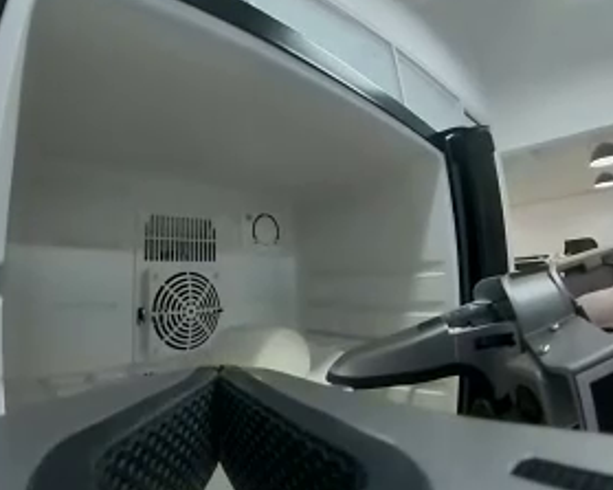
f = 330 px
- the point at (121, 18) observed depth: 0.099 meters
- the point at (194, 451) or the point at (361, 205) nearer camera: the point at (194, 451)
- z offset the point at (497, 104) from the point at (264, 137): 3.110 meters
